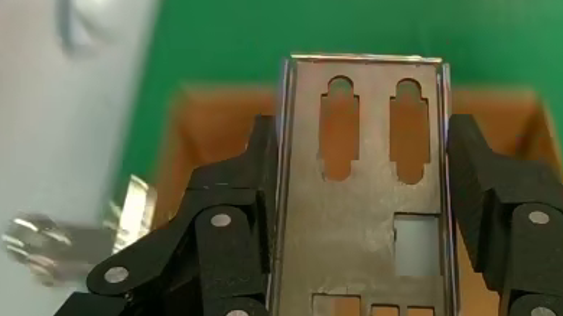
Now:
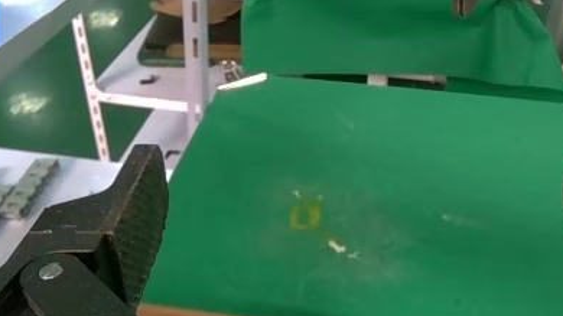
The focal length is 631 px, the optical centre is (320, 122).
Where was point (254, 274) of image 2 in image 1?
[350, 26]
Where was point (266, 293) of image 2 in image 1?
[375, 50]
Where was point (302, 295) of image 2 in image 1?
[428, 45]
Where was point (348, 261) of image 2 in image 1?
out of view
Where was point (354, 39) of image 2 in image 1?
out of view
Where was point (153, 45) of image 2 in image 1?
out of view
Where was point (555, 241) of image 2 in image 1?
out of view
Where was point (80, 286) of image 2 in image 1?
on the gripper
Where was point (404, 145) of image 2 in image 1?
out of view
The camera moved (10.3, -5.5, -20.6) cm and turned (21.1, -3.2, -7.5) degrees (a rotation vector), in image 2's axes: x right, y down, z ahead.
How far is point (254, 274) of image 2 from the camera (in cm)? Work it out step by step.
In image 1: (350, 26)
Lens distortion: small
With the camera's turn undone = (350, 26) rotated by (-21.1, 3.2, 7.5) degrees = (383, 268)
Parallax in x = 383 − 254 = 129 px
Pixels from centre = 383 − 320 = 63 px
Depth = (focal length × move right − pixels from centre × move ahead) ÷ parallax = (631 × 10.3 − 63 × (-20.6)) ÷ 129 = (6499.3 − (-1297.8)) ÷ 129 = 7797.1 ÷ 129 = 60.4 cm
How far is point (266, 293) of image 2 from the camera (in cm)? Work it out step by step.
In image 1: (375, 50)
Lens distortion: small
With the camera's turn undone = (375, 50) rotated by (-21.1, 3.2, 7.5) degrees = (407, 297)
Parallax in x = 407 − 266 = 141 px
Pixels from centre = 407 − 320 = 87 px
Depth = (focal length × move right − pixels from centre × move ahead) ÷ parallax = (631 × 10.3 − 87 × (-20.6)) ÷ 141 = (6499.3 − (-1792.2)) ÷ 141 = 8291.5 ÷ 141 = 58.8 cm
